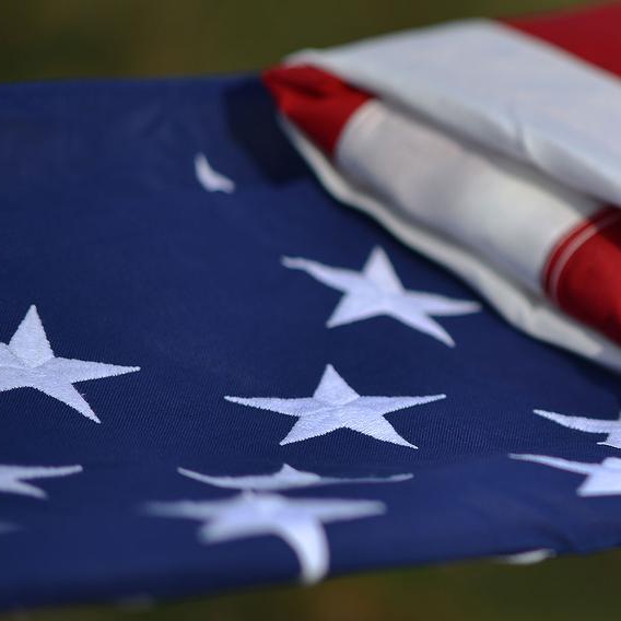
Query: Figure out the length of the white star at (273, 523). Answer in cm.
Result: 7.9
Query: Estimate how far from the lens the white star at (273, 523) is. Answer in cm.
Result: 55.5
